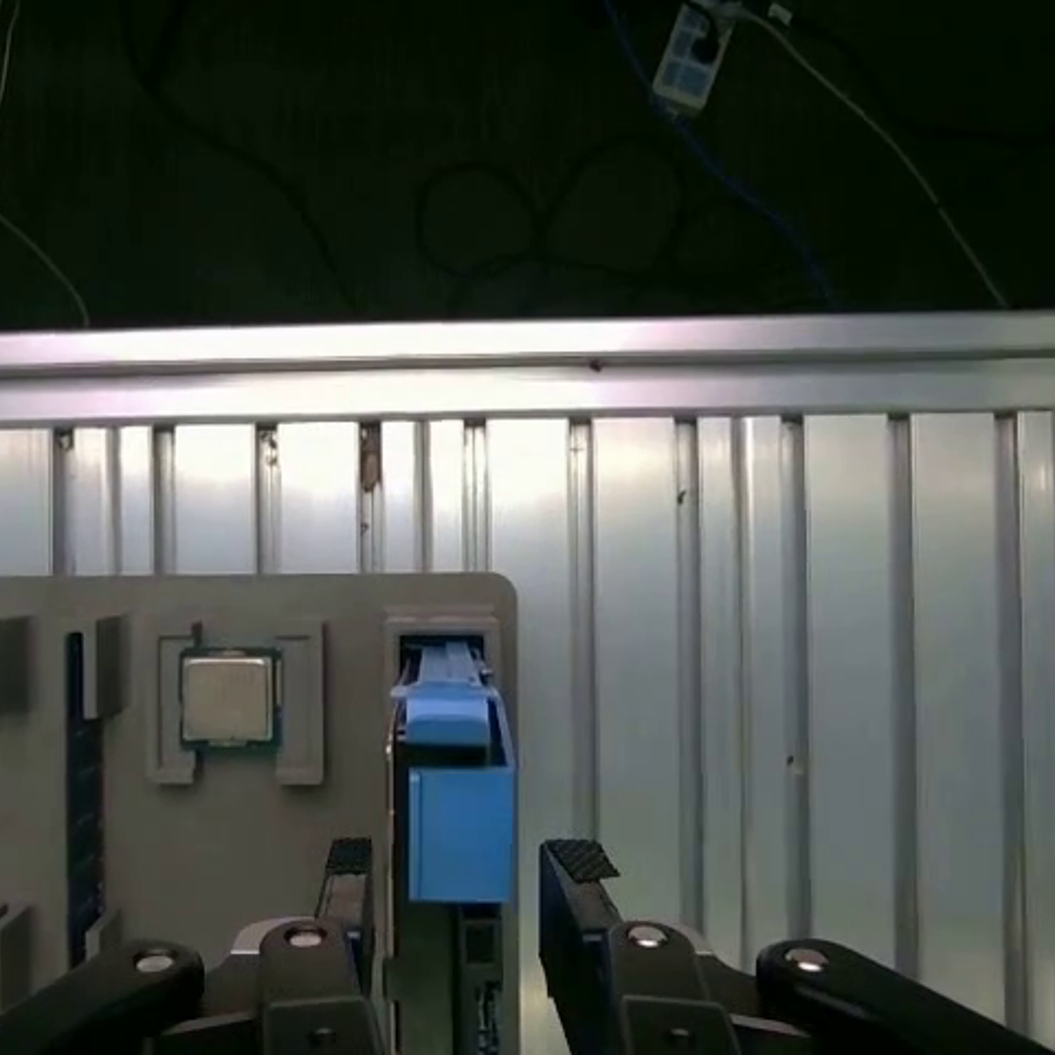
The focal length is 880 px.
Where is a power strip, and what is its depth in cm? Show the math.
Pixel: (682, 86)
Edge pixels: (665, 51), (717, 71)
Apparent span = √((717 - 665)² + (71 - 51)²) = 56 px
Physical span ≈ 7.3 cm
Distance from the camera = focal length · physical span / apparent span = 880 · 7.3 / 56 = 114.7 cm
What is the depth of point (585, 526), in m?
0.332
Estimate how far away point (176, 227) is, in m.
1.175
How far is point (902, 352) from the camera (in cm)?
32.4
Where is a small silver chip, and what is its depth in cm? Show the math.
Pixel: (227, 691)
Edge pixels: (183, 698), (273, 698)
Apparent span = 273 - 183 = 90 px
Physical span ≈ 3.3 cm
Distance from the camera = focal length · physical span / apparent span = 880 · 3.3 / 90 = 32.3 cm
